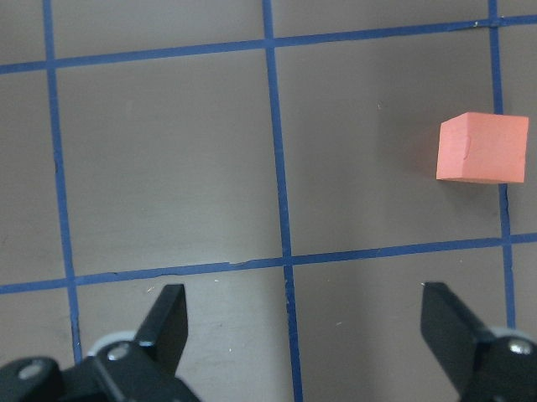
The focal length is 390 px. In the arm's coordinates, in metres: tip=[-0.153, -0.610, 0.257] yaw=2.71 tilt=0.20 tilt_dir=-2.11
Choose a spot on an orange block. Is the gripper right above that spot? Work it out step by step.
Orange block: at (482, 148)
Going straight down, the gripper lands at: (287, 233)
Offset right in the image ~ 0.181 m
Offset up in the image ~ 0.082 m
Image right, in the arm's axes = (cos(yaw), sin(yaw)) = (cos(2.71), sin(2.71)) = (-0.908, 0.418)
Image up, in the arm's axes = (-sin(yaw), cos(yaw)) = (-0.418, -0.908)
Move = offset right * image right + offset up * image up = 0.181 * (-0.908, 0.418) + 0.082 * (-0.418, -0.908) = (-0.199, 0.001) m
Target = tip + move = (-0.153, -0.610) + (-0.199, 0.001) = (-0.352, -0.609) m
Distance to move = sqrt((-0.199)**2 + 0.001**2) = 0.199 m
Lined up (within 0.02 m)? 0.199 >= 0.02, so no
